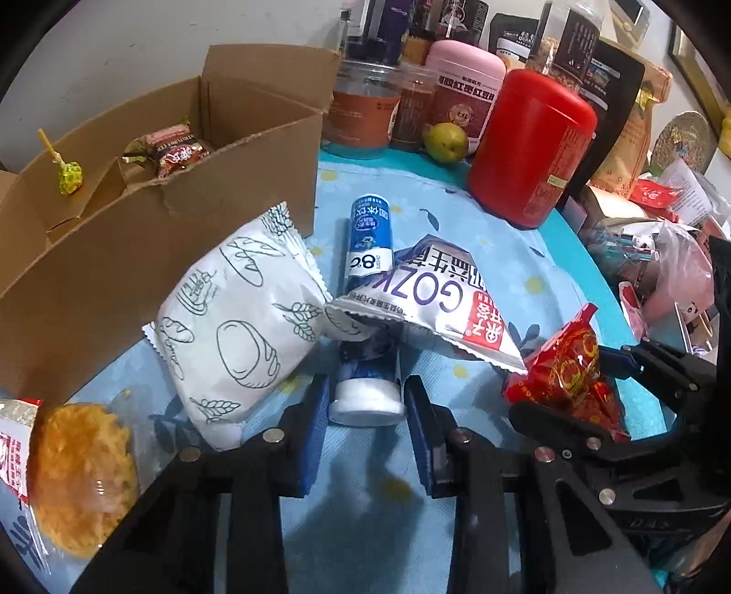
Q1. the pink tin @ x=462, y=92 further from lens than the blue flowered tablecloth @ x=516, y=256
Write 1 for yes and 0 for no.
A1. 1

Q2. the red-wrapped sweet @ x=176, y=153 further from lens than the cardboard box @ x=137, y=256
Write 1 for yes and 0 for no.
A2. 1

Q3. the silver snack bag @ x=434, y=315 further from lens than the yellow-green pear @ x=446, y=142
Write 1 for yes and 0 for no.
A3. 0

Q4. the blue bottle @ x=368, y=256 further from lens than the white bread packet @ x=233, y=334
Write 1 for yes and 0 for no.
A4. 1

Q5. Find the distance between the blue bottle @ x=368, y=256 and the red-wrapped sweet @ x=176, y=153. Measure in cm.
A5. ~18.9 cm.

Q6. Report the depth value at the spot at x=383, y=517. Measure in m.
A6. ~0.098 m.

